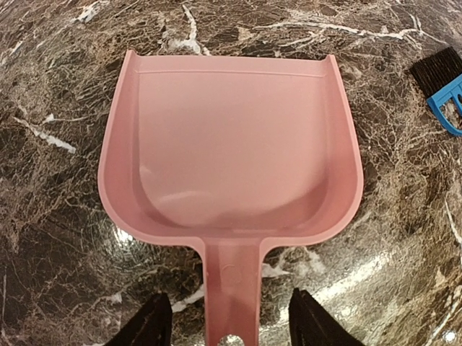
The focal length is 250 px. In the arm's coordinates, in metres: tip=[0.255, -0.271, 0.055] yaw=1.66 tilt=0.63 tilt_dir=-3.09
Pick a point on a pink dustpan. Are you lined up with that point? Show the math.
Pink dustpan: pixel (229, 161)
Going straight down, the gripper lands at: (230, 303)
Error right in the picture: about 0.001 m
Error up in the picture: about 0.070 m
Picture right, in the arm's axes = (cos(yaw), sin(yaw)) = (cos(1.66), sin(1.66)) = (-0.089, 0.996)
Picture up, in the arm's axes = (-sin(yaw), cos(yaw)) = (-0.996, -0.089)
Move = error right * picture right + error up * picture up = 0.001 * (-0.089, 0.996) + 0.070 * (-0.996, -0.089) = (-0.070, -0.005) m
New position = tip + move = (0.255, -0.271) + (-0.070, -0.005) = (0.185, -0.276) m
Distance to move = sqrt((-0.070)^2 + (-0.005)^2) = 0.070 m
Lined up (within 0.02 m)? 0.070 >= 0.02, so no
